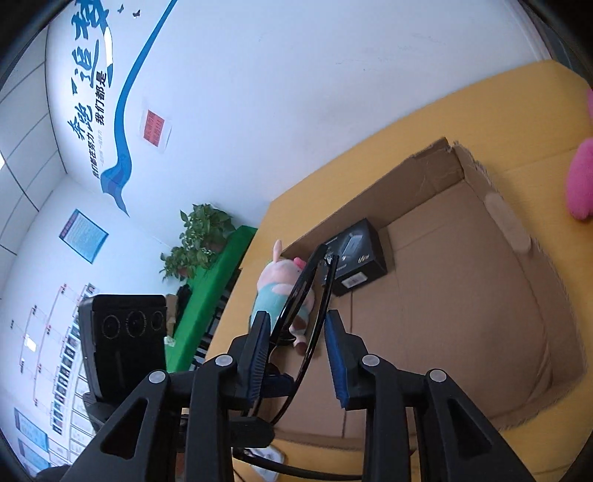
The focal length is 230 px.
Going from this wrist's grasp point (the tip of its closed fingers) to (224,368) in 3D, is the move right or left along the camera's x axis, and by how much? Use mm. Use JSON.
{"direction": "left", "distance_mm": 28}

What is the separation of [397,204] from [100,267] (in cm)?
266.9

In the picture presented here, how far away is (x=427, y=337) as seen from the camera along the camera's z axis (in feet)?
0.73

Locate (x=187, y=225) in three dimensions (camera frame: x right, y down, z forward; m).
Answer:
(-0.694, -0.201, 1.336)

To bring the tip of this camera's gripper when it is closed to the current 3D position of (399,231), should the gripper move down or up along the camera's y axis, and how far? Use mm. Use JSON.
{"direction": "up", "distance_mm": 79}

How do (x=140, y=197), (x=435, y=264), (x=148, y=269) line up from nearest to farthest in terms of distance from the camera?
(x=435, y=264), (x=140, y=197), (x=148, y=269)

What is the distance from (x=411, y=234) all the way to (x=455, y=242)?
0.265 feet

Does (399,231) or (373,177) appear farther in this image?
(373,177)

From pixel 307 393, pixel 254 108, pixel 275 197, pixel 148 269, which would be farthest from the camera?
pixel 148 269

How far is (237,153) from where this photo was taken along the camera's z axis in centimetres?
90.7

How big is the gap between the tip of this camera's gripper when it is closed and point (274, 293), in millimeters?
245

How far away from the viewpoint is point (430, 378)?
0.207 feet

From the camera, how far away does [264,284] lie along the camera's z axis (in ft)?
1.33

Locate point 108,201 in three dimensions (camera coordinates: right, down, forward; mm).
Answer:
(-2072, -619, 1817)

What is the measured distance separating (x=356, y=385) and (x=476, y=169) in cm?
29.9

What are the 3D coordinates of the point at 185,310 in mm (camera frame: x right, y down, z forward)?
(-782, 377, 1449)

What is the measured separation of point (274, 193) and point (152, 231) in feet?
5.63

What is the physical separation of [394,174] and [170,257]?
2.34m

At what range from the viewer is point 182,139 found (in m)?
0.90

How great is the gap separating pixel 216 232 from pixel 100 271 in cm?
172.4

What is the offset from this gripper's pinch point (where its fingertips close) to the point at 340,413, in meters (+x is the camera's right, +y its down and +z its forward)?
(0.059, 0.175, 0.122)

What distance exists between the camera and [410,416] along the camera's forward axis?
15.9cm

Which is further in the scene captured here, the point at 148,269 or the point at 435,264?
the point at 148,269

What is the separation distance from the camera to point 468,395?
14.4cm

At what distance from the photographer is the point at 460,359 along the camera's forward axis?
17.5 centimetres

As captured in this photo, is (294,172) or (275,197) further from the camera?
(275,197)

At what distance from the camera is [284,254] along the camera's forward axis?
0.47 metres
